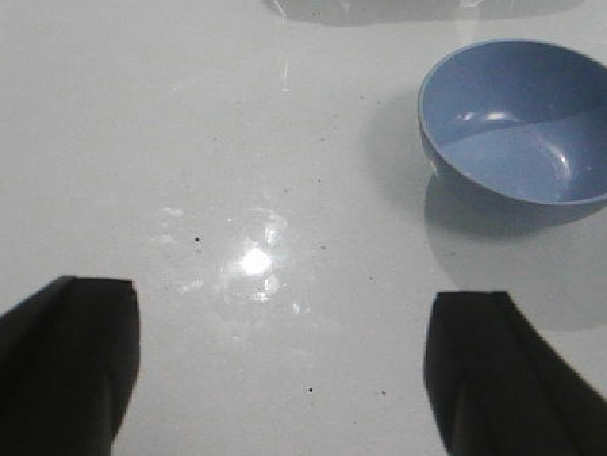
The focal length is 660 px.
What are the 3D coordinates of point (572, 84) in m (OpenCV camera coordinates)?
(0.175, -0.093, 0.431)

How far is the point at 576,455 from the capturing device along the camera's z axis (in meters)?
0.078

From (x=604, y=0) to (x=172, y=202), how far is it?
15.22 inches

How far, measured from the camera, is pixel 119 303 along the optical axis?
10.5 cm

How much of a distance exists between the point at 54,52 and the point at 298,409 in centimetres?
33.7

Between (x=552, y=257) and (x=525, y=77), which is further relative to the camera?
(x=525, y=77)

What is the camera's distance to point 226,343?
1.216ft

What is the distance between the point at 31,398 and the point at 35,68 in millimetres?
469

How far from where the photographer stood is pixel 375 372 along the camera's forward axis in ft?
1.185

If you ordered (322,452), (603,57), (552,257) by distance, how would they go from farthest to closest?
(603,57), (552,257), (322,452)

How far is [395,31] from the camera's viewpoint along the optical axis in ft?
1.699

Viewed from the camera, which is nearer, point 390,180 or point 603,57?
point 390,180

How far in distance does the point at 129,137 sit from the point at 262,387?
0.667 ft

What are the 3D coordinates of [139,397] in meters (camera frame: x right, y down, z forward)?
(-0.086, 0.088, 0.355)

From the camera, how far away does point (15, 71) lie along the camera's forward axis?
1.626 feet

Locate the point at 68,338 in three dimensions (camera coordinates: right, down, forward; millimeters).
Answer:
(-33, 16, 96)

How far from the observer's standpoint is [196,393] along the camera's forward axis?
35.5cm

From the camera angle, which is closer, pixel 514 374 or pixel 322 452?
pixel 514 374

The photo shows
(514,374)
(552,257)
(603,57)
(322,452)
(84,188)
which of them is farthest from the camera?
(603,57)

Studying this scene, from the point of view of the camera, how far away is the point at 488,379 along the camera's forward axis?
0.090 m

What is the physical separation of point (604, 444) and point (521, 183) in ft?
1.214

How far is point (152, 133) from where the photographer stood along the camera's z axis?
0.459 metres
